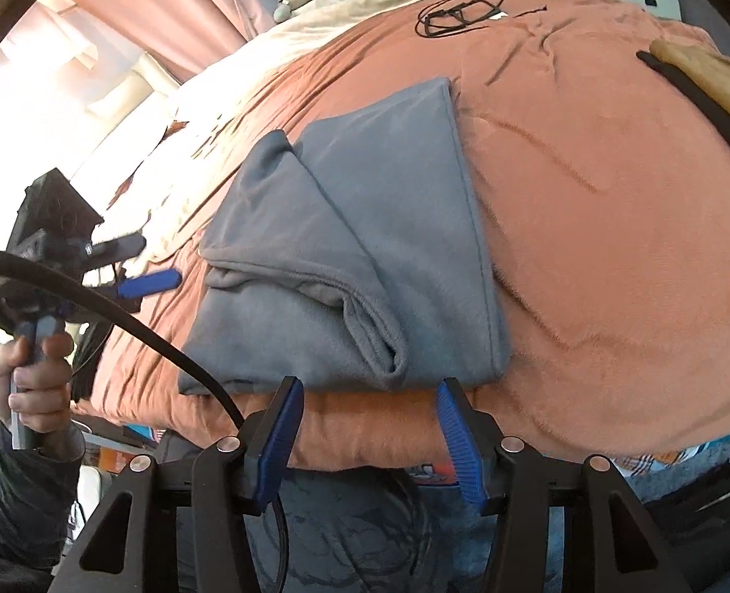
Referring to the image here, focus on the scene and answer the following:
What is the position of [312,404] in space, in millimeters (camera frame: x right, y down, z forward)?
(-34, 69, 206)

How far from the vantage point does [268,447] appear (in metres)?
0.079

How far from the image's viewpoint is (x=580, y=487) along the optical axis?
2.41 inches

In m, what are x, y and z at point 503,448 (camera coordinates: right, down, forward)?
(0.036, 0.039, 0.075)

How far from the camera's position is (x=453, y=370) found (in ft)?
0.535

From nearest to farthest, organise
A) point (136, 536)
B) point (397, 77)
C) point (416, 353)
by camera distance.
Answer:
point (136, 536) < point (416, 353) < point (397, 77)

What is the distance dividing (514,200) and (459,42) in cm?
34.9

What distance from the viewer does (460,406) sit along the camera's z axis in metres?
0.097

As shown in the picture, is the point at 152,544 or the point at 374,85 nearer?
the point at 152,544

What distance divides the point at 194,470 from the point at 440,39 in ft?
1.928

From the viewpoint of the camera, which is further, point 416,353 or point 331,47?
point 331,47

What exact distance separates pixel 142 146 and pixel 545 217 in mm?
1508

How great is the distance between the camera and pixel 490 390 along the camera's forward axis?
0.165 metres

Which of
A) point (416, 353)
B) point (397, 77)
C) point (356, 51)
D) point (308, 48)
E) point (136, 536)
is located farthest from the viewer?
point (308, 48)

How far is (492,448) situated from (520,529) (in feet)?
0.092

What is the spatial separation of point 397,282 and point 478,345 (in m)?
0.059

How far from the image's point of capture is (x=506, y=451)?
0.074 m

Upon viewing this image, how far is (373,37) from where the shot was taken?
540 millimetres

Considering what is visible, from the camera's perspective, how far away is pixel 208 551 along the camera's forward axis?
0.144ft

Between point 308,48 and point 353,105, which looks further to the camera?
point 308,48

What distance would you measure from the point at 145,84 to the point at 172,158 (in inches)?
28.18

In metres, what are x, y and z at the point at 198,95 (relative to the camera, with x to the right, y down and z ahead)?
(-0.750, -0.917, 1.155)

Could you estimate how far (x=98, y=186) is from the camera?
887mm
